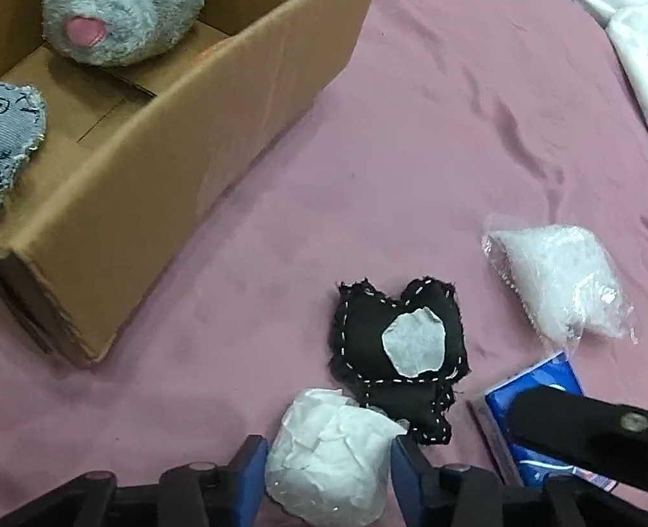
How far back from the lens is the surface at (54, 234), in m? Approx. 0.084 m
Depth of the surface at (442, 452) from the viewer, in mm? Approx. 173 mm
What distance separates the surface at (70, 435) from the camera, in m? Approx. 0.142 m
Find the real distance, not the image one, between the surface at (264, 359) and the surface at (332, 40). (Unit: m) Approx. 0.132 m
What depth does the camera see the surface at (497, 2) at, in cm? Approx. 38.2 cm
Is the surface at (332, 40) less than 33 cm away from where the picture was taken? Yep
